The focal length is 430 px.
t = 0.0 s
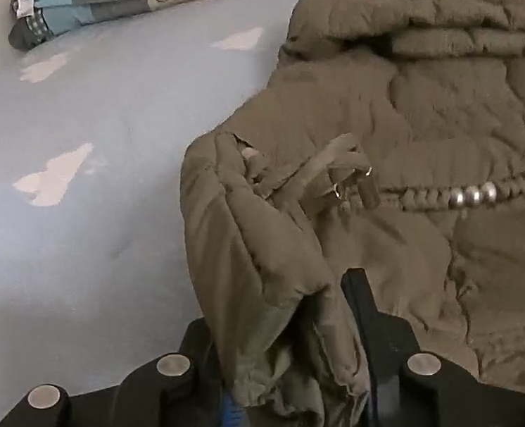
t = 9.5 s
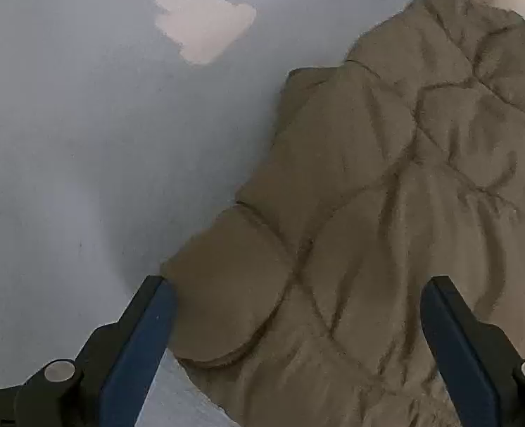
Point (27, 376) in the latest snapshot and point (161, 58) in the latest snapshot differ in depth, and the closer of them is point (27, 376) in the latest snapshot.
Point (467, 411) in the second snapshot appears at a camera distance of 3.1 inches.
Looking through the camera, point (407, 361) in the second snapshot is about 5.2 inches away.
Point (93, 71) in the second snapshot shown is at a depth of 9.2 inches.
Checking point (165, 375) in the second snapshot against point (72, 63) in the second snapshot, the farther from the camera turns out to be point (72, 63) in the second snapshot.
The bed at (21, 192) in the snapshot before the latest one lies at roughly 15.0 inches from the camera.
